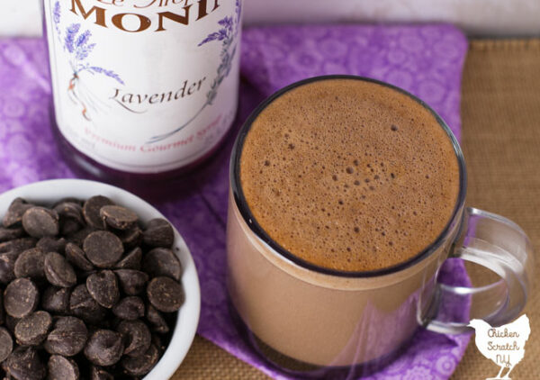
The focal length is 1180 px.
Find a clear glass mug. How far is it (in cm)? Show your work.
Position in the image: (367, 297)
Endpoints: (229, 289), (532, 273)
Span in the image = sqrt((532 - 229)^2 + (289 - 273)^2) = 303 px
Actual span: about 11.1 cm
Distance = focal length * actual span / span in the image = 1180 * 11.1 / 303 = 43.2 cm
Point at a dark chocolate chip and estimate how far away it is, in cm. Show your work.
Position in the image: (85, 305)
Endpoints: (73, 290), (100, 321)
Span in the image = sqrt((100 - 73)^2 + (321 - 290)^2) = 41 px
Actual span: about 1.5 cm
Distance = focal length * actual span / span in the image = 1180 * 1.5 / 41 = 43.2 cm
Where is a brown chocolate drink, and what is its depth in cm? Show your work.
Position in the image: (340, 220)
Endpoints: (313, 363), (364, 79)
Span in the image = sqrt((364 - 313)^2 + (363 - 79)^2) = 289 px
Actual span: about 10.4 cm
Distance = focal length * actual span / span in the image = 1180 * 10.4 / 289 = 42.5 cm
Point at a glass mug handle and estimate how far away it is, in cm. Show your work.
Position in the image: (494, 257)
Endpoints: (454, 333), (512, 221)
Span in the image = sqrt((512 - 454)^2 + (333 - 221)^2) = 126 px
Actual span: about 4.6 cm
Distance = focal length * actual span / span in the image = 1180 * 4.6 / 126 = 43.1 cm
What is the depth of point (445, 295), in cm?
48.4
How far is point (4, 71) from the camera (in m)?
0.548
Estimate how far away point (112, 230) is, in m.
0.456
